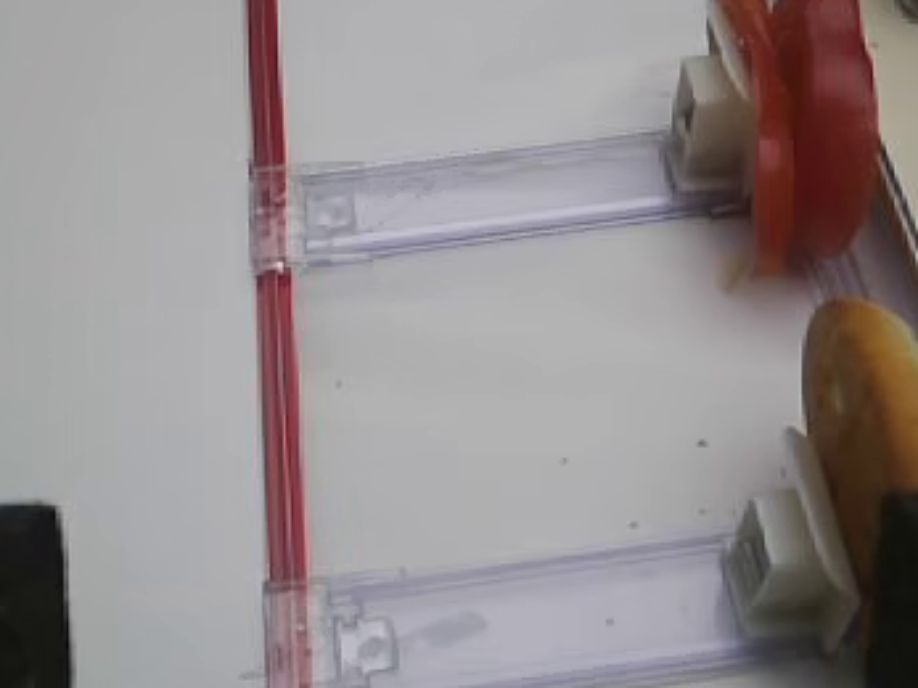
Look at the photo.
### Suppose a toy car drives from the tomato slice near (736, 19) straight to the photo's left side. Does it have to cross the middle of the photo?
yes

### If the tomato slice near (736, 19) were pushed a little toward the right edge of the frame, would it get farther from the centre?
yes

